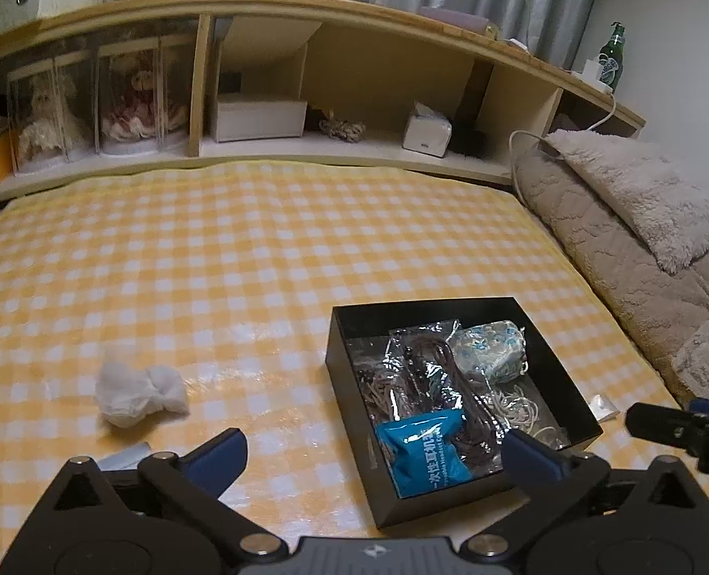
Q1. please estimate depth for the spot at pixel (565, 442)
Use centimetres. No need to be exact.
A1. about 28 centimetres

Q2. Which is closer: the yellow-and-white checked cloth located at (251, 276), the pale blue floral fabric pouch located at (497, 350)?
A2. the pale blue floral fabric pouch

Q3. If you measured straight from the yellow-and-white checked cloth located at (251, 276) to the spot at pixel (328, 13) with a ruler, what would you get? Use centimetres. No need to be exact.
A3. about 44 centimetres

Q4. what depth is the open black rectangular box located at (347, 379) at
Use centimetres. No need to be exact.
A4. about 29 centimetres

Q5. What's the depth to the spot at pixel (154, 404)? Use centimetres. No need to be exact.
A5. about 27 centimetres

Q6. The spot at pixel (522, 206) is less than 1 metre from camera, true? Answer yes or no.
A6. yes

